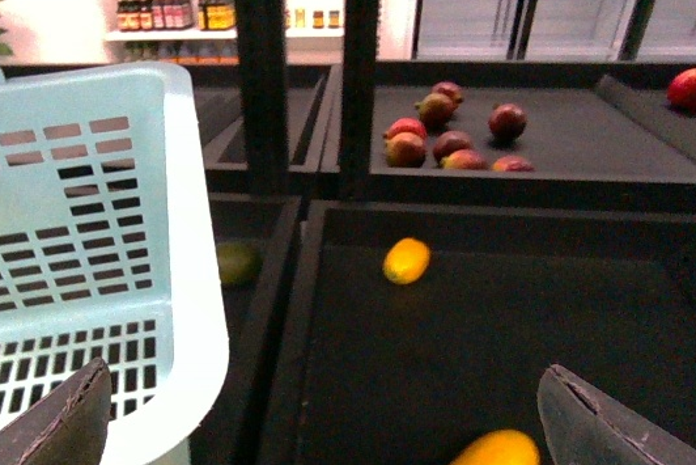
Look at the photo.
* **the small yellow oval fruit at (407, 258)_width:** 5.5 cm
* **the small yellow oval fruit at (407, 258)/the basket at (38, 241) farther from lens:** the small yellow oval fruit
